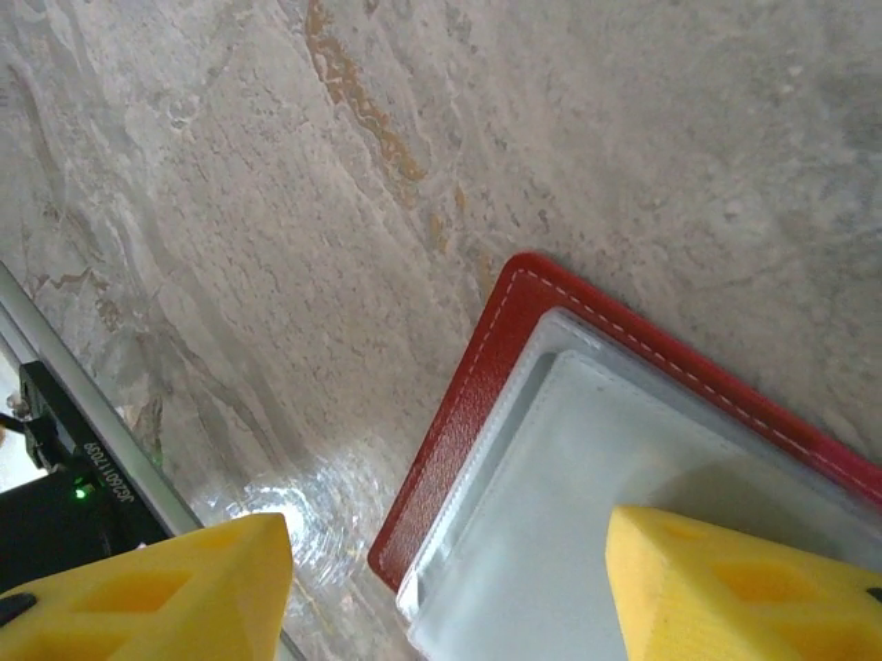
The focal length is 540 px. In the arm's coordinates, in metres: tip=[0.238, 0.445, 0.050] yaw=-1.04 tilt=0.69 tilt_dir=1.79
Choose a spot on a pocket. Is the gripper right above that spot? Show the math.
Pocket: at (579, 522)
Going straight down, the gripper lands at: (521, 476)
Offset right in the image ≈ 0.014 m
Offset up in the image ≈ -0.006 m
Image right, in the arm's axes = (cos(yaw), sin(yaw)) = (cos(-1.04), sin(-1.04)) = (0.506, -0.862)
Image up, in the arm's axes = (-sin(yaw), cos(yaw)) = (0.862, 0.506)
Move = offset right * image right + offset up * image up = 0.014 * (0.506, -0.862) + (-0.006) * (0.862, 0.506) = (0.002, -0.015) m
Target = tip + move = (0.238, 0.445) + (0.002, -0.015) = (0.240, 0.430) m
Distance to move = sqrt(0.002^2 + (-0.015)^2) = 0.015 m
Lined up (within 0.02 m)? 0.015 < 0.02, so yes
